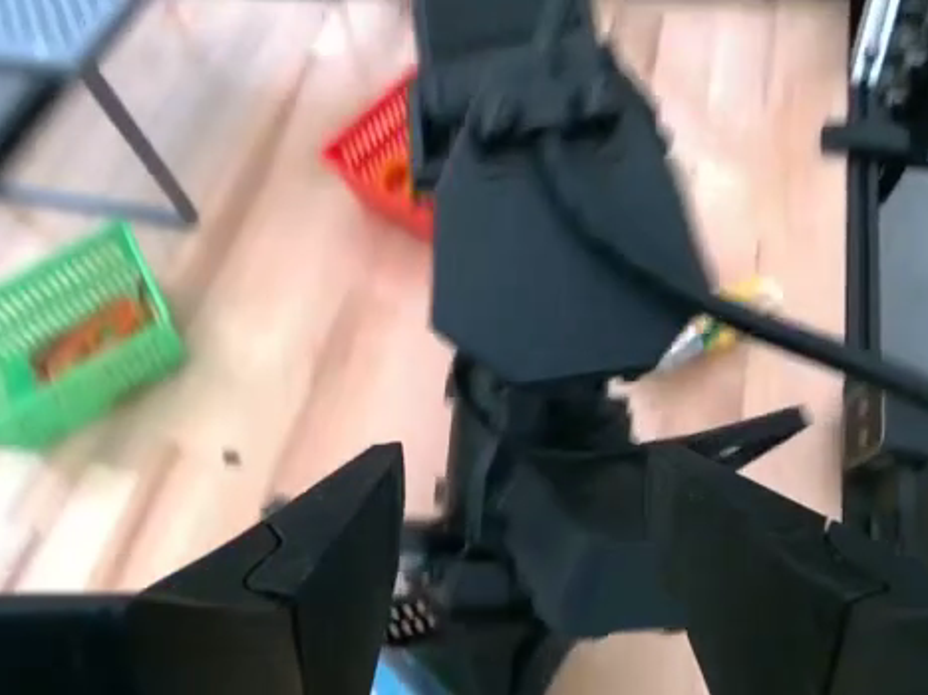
how far do I still have to push forward to be even with the small green tray @ (12, 410)
[inches] Tell me briefly.
Answer:
The small green tray @ (12, 410): 10.4 inches.
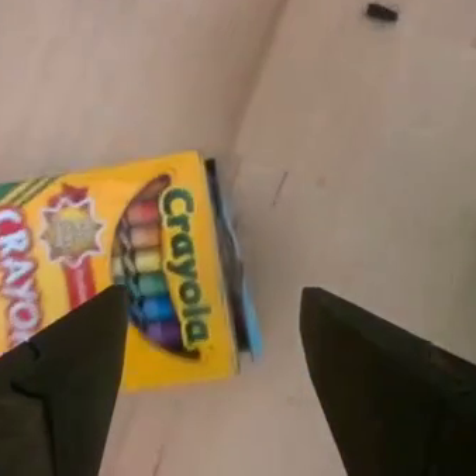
how far do I still have to push forward to be even with the crayon box @ (31, 242)
[inches] Tell me briefly.
Answer:
The crayon box @ (31, 242): 1.5 inches.
